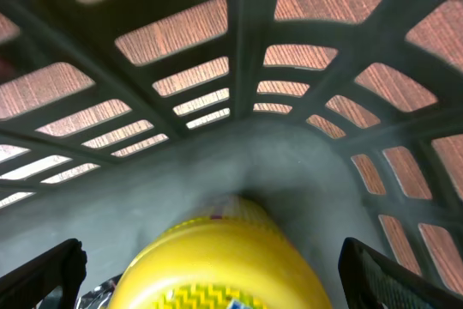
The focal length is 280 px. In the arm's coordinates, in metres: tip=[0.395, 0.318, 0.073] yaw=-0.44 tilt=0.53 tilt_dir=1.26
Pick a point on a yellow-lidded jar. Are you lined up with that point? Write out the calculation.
Yellow-lidded jar: pixel (222, 263)
Where the gripper would land: (209, 253)
Error right in the picture ≈ 0.006 m
Error up in the picture ≈ 0.010 m, after correcting for the viewing angle (in raw pixels, the point is below the landing spot)
Picture right, in the arm's axes = (cos(yaw), sin(yaw)) = (cos(-0.44), sin(-0.44)) = (0.905, -0.426)
Picture up, in the arm's axes = (-sin(yaw), cos(yaw)) = (0.426, 0.905)
Move = error right * picture right + error up * picture up = 0.006 * (0.905, -0.426) + 0.010 * (0.426, 0.905) = (0.010, 0.006) m
Goal = tip + move = (0.395, 0.318) + (0.010, 0.006) = (0.405, 0.324) m
Distance to move = sqrt(0.010^2 + 0.006^2) = 0.012 m
Lined up (within 0.02 m)? 0.012 < 0.02, so yes
